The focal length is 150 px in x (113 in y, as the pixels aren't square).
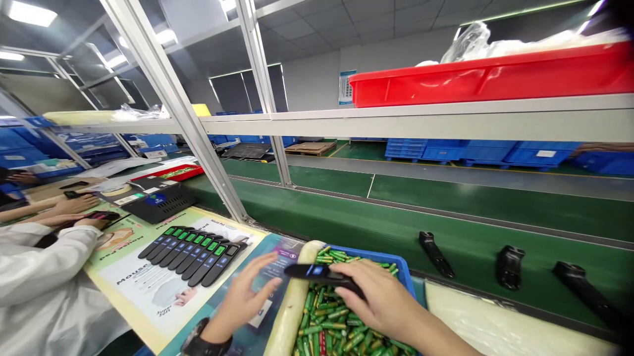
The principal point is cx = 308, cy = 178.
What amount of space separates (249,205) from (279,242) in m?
0.311

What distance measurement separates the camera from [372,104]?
27.5cm

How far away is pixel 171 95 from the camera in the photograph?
0.331 metres

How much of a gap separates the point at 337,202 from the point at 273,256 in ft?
1.451

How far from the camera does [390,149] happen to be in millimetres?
2850

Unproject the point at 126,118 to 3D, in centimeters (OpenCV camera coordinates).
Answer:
(-92.1, -40.5, 78.1)

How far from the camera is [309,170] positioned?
1.144 m

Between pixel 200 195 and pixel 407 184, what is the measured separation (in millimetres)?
1222

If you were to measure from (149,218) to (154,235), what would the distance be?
10.1 centimetres

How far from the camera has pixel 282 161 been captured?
2.553 feet

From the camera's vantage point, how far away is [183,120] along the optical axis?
1.189 feet

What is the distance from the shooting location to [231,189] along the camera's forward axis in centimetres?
53.1

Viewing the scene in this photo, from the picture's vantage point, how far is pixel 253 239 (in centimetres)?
54.8

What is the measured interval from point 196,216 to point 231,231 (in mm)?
240

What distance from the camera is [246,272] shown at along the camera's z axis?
0.967 ft

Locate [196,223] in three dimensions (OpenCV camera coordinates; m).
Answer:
(-0.470, 0.256, 0.651)

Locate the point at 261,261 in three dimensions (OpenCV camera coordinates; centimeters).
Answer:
(-9.6, 22.8, 31.8)

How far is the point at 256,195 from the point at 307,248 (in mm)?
517
